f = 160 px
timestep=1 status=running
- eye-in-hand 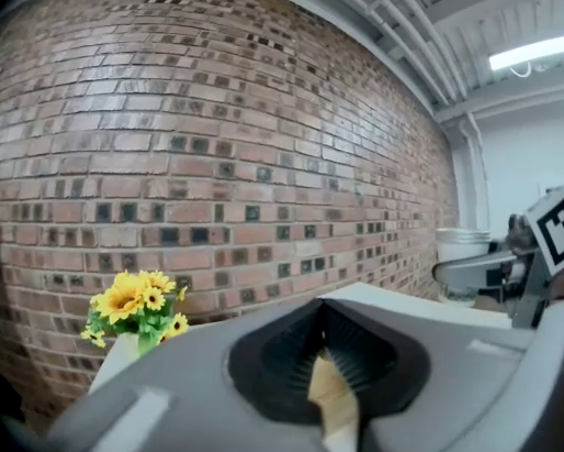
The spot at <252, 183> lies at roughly 46 centimeters from the camera.
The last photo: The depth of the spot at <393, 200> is 75 centimeters.
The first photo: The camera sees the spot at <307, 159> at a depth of 53 centimeters.
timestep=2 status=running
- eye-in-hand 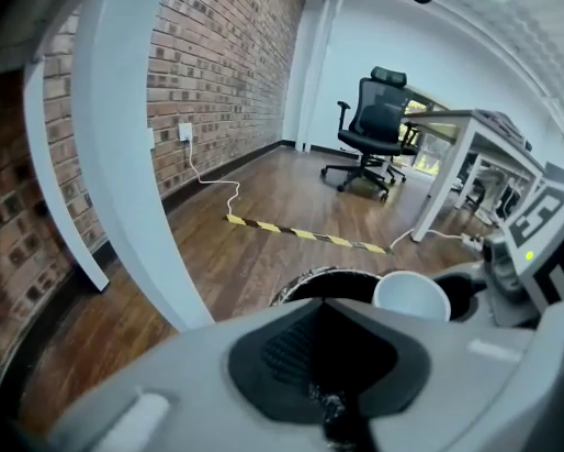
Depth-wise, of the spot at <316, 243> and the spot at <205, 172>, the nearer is the spot at <316, 243>.
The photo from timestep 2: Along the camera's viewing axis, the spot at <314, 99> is 172 centimeters out.
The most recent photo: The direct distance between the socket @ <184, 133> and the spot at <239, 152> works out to 64 centimeters.
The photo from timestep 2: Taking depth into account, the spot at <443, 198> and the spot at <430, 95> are 230 centimeters apart.
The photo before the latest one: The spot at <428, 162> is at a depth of 102 centimeters.
